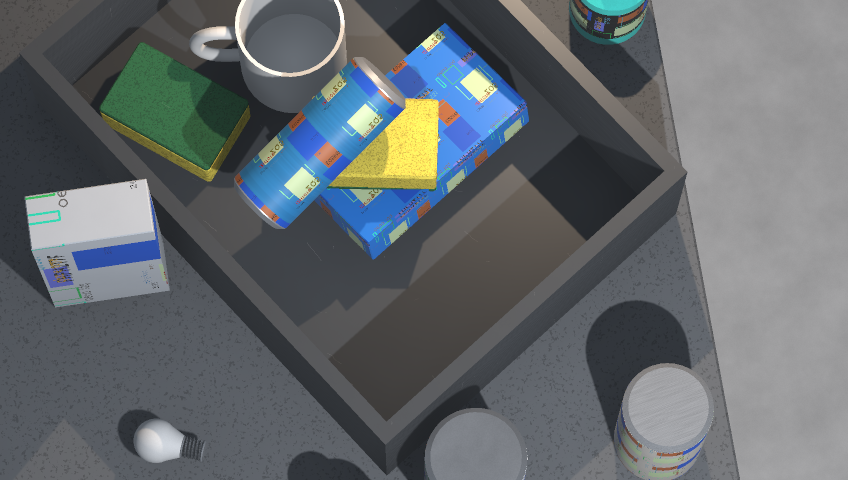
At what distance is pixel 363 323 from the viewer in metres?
2.74

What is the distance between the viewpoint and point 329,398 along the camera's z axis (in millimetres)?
2663

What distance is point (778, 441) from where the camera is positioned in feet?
11.70

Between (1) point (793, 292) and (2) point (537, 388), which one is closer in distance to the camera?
(2) point (537, 388)

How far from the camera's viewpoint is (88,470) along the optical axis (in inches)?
106.96

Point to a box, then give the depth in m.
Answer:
(97, 242), 2.583 m

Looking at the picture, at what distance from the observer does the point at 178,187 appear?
9.082 ft

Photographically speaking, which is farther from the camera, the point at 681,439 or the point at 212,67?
the point at 212,67

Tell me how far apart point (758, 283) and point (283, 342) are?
3.458 ft

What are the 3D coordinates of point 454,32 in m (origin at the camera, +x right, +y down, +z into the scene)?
(0.023, -0.158, 2.758)

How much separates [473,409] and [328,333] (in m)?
0.17

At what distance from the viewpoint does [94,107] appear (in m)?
2.78

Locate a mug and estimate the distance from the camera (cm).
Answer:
(282,48), 279.2 cm

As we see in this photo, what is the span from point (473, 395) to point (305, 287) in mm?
153

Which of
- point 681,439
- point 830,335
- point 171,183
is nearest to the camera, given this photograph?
point 681,439

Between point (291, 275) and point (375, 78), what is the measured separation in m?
0.20

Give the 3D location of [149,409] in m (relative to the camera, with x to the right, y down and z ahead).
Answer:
(-0.207, 0.128, 2.728)

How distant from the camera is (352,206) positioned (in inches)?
106.98

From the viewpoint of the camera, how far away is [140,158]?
109.21 inches
